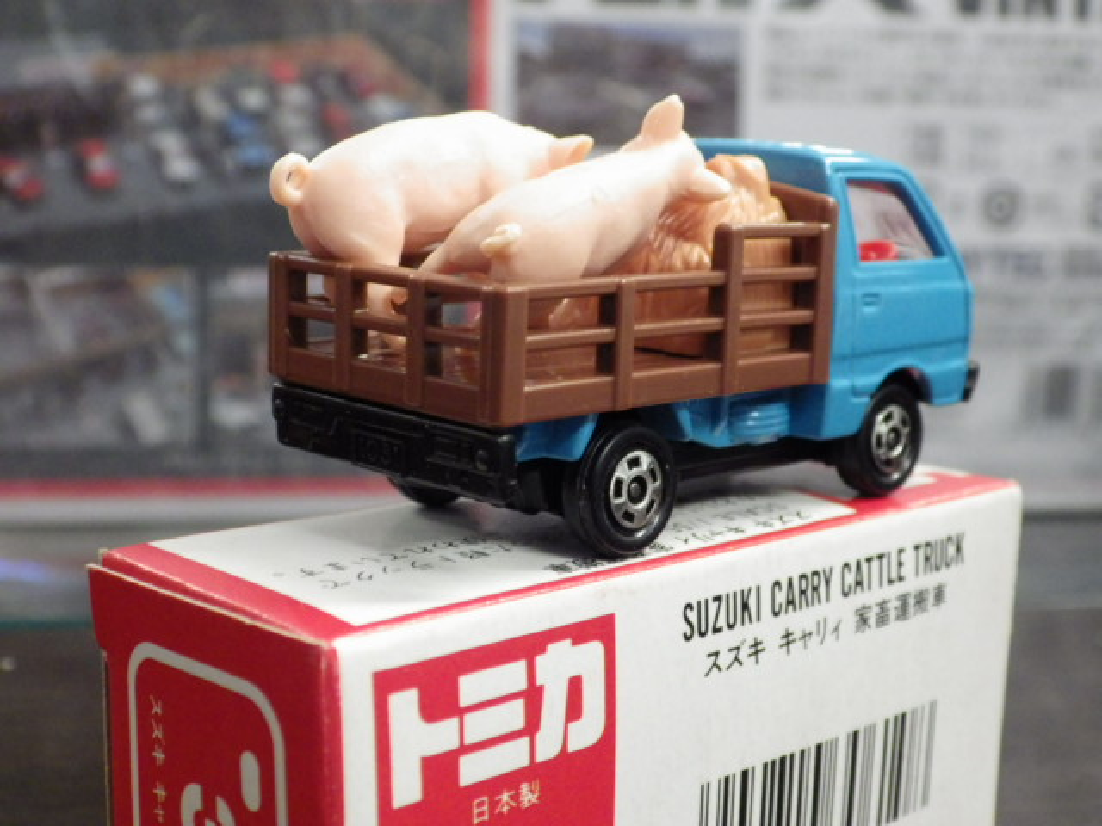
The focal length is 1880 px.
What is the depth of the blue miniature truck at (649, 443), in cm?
15.5
